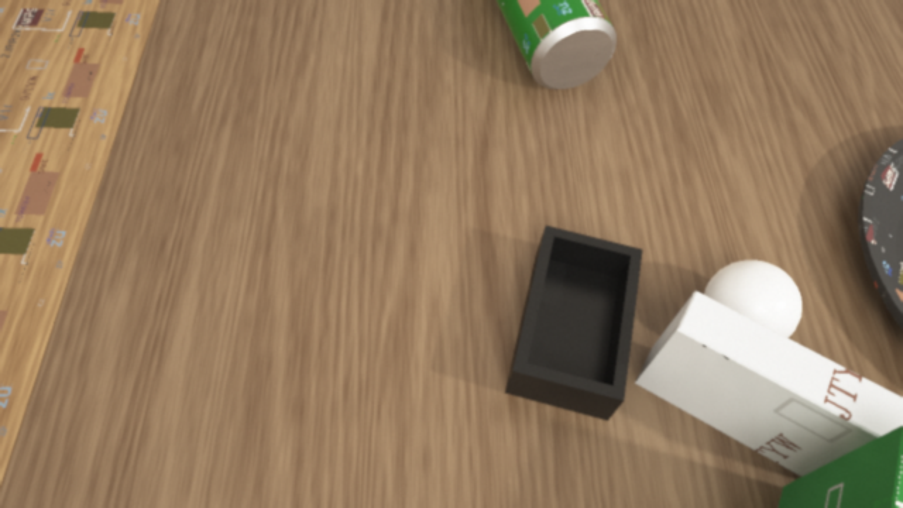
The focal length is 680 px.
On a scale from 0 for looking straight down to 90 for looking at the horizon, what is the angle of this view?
33°

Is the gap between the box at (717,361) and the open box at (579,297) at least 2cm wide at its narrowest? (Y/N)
N

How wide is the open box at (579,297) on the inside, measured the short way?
4cm

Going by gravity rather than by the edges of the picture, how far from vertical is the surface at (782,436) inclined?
0°

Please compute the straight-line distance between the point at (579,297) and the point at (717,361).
8cm

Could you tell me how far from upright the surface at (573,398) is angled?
0°

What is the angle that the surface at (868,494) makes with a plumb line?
0°

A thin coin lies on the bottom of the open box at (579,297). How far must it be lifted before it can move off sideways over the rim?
2cm

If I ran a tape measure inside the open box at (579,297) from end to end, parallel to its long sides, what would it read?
7cm

